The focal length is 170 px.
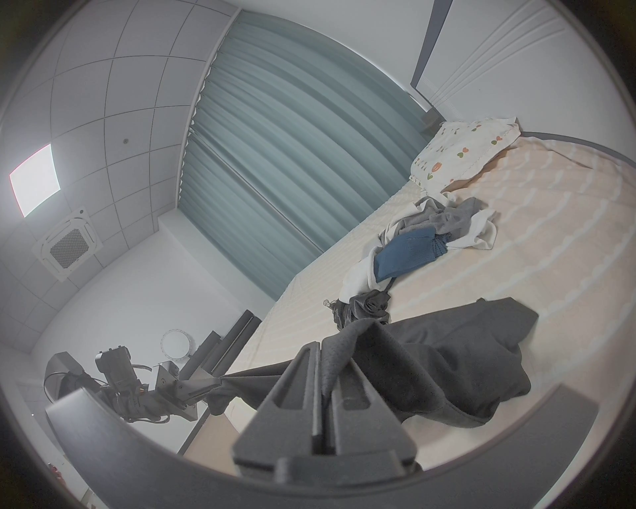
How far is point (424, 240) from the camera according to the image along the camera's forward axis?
361mm

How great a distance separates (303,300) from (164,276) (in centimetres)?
288.1

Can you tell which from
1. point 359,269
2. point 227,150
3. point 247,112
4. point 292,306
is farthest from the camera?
point 227,150

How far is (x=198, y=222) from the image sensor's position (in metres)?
2.717

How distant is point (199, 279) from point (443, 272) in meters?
3.408

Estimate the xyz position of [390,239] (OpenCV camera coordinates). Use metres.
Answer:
(0.214, -0.044, 0.479)

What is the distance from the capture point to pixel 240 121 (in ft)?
4.841

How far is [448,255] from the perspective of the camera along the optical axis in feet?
1.127

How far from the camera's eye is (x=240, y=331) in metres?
2.531

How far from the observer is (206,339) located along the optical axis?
2.130 metres

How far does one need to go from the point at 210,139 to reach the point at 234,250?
1.721 meters

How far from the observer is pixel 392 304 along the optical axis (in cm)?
39.9

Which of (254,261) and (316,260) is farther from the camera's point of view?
(254,261)

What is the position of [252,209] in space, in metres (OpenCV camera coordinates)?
(-0.837, -0.580, 2.101)

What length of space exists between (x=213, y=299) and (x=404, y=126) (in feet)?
11.515

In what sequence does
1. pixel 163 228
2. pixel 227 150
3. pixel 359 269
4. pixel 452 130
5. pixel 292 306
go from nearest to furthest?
pixel 359 269 < pixel 452 130 < pixel 292 306 < pixel 227 150 < pixel 163 228

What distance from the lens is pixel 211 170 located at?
1969 mm

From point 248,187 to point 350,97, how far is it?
1.470 m

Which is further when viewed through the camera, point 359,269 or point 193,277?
point 193,277

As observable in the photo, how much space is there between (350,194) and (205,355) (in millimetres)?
2866

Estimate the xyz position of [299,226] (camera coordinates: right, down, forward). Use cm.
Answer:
(-20.8, -32.8, 199.4)

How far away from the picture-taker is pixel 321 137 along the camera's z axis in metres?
1.358

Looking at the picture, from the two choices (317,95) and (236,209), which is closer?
(317,95)
